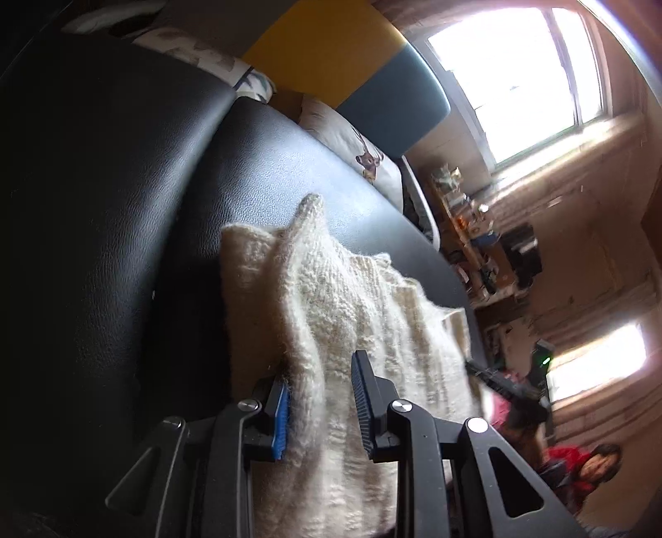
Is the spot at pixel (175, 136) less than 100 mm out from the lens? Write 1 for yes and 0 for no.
0

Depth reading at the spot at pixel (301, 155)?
305 mm

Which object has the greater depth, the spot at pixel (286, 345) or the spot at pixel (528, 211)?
The spot at pixel (528, 211)

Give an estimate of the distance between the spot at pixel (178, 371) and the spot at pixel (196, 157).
173 mm

